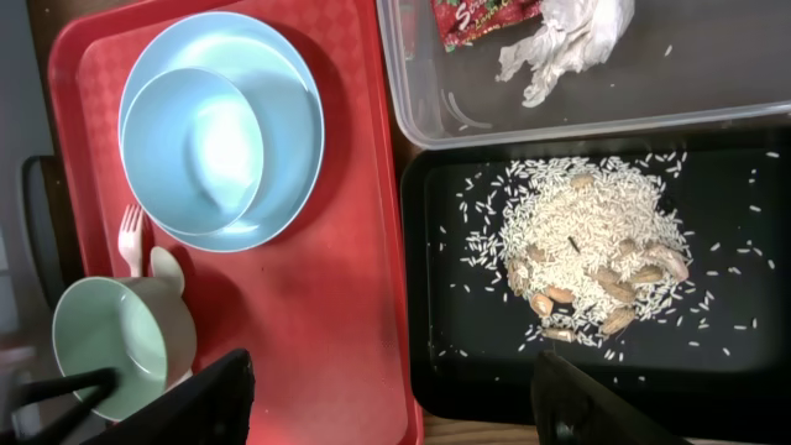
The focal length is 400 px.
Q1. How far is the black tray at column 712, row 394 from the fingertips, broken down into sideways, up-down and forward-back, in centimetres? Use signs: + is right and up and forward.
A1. (+21.7, -14.8, +12.6)

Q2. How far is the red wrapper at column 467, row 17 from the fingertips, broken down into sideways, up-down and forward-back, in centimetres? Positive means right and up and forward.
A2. (+4.9, +8.4, +22.5)

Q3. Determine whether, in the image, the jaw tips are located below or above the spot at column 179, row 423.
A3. above

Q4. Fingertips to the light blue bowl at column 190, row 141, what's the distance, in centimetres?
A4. 31.1

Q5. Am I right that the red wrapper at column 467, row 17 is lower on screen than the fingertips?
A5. no

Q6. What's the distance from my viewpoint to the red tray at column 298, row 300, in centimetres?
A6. 33.3

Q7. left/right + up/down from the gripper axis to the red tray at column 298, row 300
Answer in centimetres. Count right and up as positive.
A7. (-7.9, -12.7)

